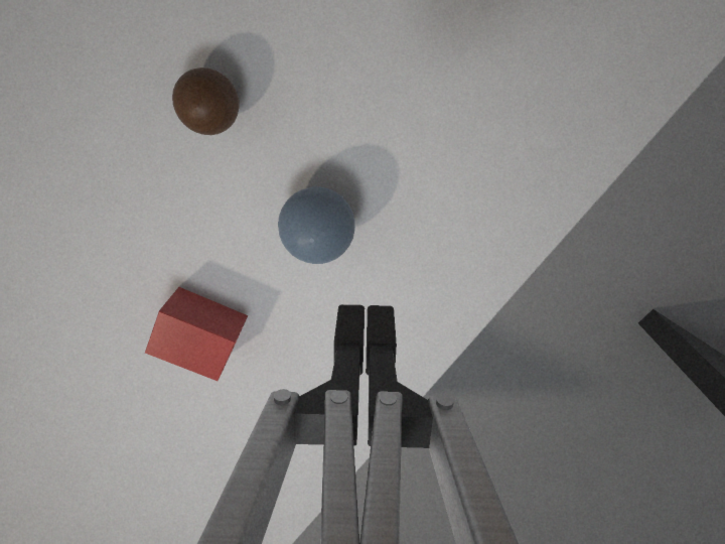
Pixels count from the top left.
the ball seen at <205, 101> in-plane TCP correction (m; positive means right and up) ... [-0.104, 0.056]
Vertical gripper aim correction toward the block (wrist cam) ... down
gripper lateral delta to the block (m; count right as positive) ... -0.139
